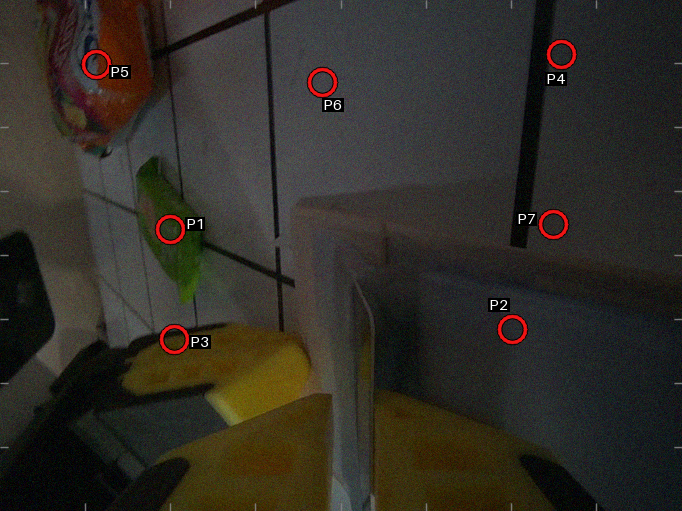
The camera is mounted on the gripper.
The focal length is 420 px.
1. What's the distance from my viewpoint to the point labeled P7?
about 0.086m
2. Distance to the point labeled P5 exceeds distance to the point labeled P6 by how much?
about 0.068m
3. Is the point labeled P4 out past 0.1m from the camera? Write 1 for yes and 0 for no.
0
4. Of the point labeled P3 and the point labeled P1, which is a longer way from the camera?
the point labeled P1
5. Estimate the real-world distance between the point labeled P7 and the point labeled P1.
about 0.189m
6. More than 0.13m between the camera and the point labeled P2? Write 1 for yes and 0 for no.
0
